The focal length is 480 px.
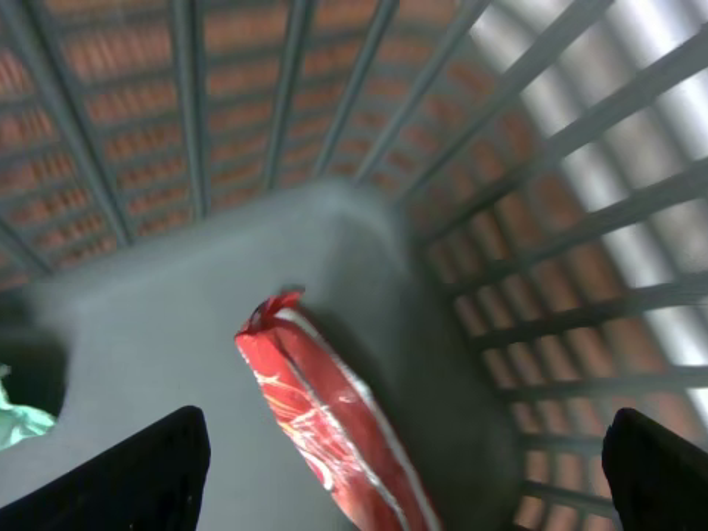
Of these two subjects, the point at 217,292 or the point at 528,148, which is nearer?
the point at 528,148

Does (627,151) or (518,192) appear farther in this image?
(518,192)

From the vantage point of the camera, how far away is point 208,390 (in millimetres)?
247

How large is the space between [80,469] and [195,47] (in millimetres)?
120

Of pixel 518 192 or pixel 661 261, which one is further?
pixel 518 192

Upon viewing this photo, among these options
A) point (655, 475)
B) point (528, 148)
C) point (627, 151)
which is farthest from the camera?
point (528, 148)

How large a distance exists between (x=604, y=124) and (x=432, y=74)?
7.7 cm

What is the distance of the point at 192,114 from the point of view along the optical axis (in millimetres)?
174

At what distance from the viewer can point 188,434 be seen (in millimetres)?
96

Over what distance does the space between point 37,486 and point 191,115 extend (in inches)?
6.86

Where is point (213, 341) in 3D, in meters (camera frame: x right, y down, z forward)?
(-0.071, 0.039, 0.253)

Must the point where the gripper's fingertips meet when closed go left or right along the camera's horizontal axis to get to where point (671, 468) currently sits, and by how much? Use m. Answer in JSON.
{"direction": "right", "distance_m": 0.040}

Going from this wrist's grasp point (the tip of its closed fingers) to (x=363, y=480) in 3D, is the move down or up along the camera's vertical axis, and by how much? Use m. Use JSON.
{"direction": "down", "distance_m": 0.072}

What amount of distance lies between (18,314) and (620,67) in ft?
0.88

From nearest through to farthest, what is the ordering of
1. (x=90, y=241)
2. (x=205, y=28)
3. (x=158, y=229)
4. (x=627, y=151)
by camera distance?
(x=205, y=28) < (x=627, y=151) < (x=90, y=241) < (x=158, y=229)

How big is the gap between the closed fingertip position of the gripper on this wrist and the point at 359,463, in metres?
0.16

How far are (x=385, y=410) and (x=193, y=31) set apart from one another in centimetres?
20.5

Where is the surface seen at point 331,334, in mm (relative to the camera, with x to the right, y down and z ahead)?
(-12, 38, 271)

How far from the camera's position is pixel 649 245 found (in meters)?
0.17

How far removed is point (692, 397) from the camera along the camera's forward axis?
17.8 centimetres

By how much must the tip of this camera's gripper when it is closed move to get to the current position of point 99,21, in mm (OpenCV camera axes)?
(-71, -94, 30)

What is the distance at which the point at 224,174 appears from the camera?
225 millimetres

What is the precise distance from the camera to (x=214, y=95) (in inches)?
6.70

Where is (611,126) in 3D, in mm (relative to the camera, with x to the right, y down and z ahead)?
(93, -51, 164)

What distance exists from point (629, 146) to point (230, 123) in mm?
149

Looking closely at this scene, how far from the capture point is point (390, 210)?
0.30 m

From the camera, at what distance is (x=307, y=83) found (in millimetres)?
190
